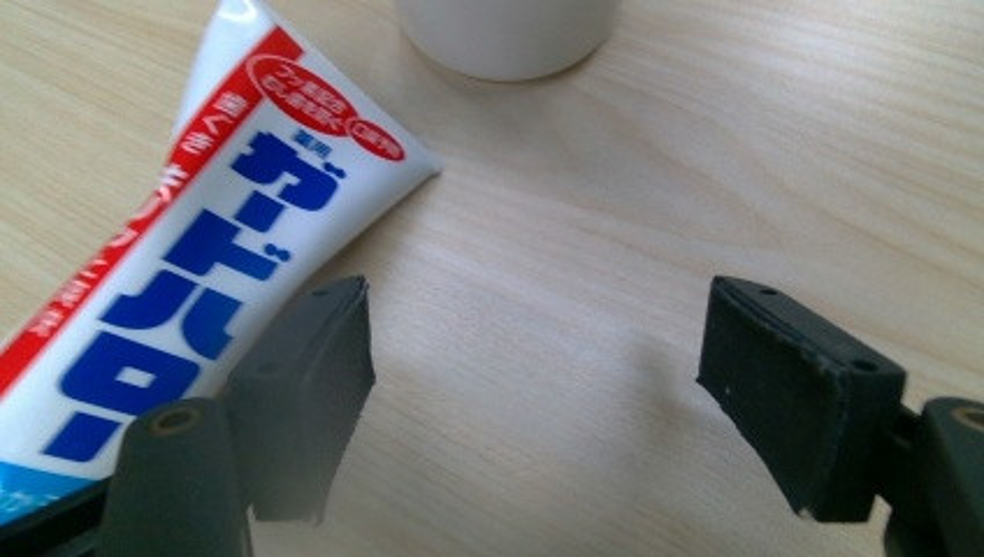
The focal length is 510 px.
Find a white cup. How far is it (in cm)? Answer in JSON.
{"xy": [497, 40], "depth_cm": 13.2}
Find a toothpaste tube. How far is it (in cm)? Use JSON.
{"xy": [291, 165], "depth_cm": 10.8}
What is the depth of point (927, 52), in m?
0.152
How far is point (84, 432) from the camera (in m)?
0.085
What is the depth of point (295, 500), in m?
0.067
